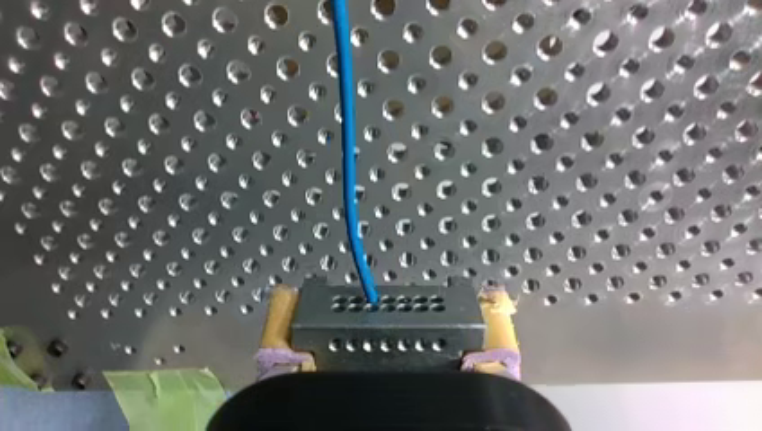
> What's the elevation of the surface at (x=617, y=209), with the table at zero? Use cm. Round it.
0 centimetres
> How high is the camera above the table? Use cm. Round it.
21 centimetres
